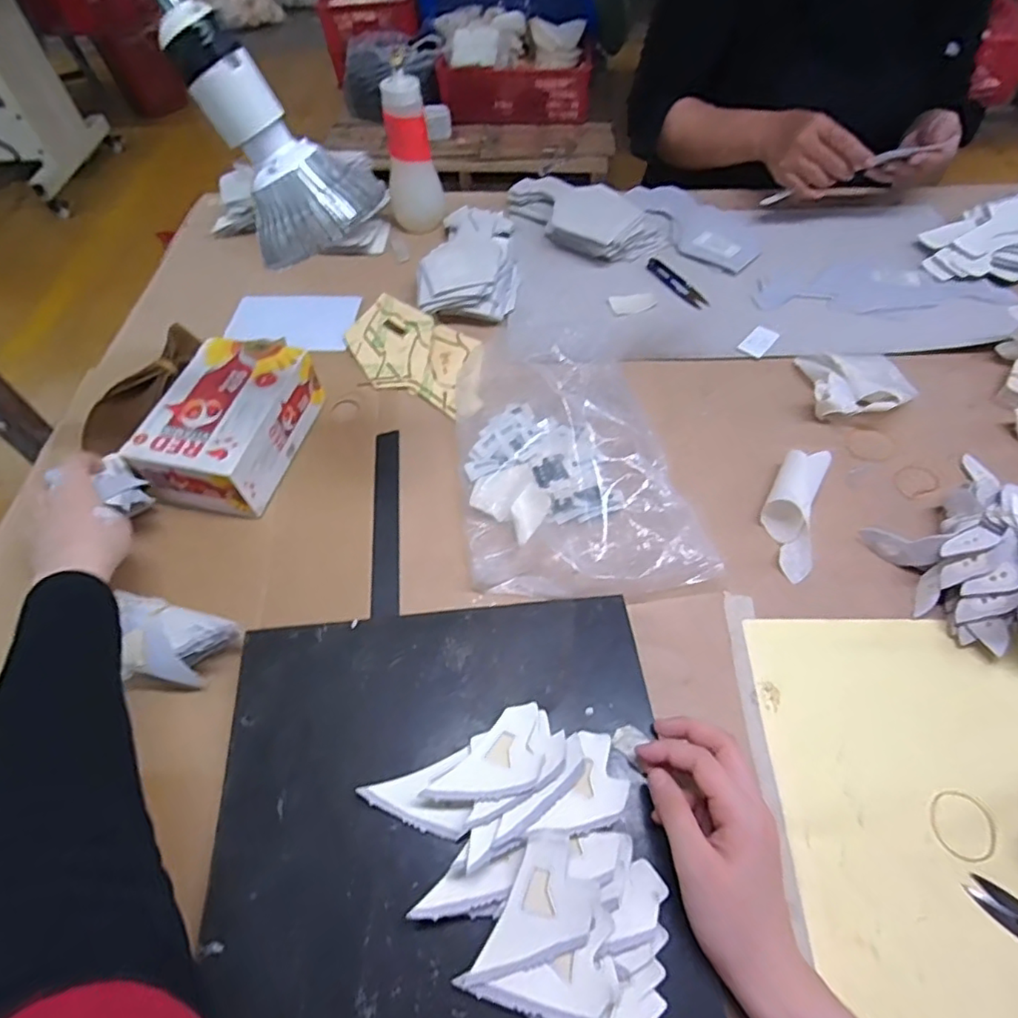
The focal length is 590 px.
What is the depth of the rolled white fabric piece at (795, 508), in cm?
52.4
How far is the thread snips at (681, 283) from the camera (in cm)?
73.6
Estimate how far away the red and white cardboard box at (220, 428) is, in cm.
57.0
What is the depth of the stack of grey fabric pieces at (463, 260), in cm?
73.1
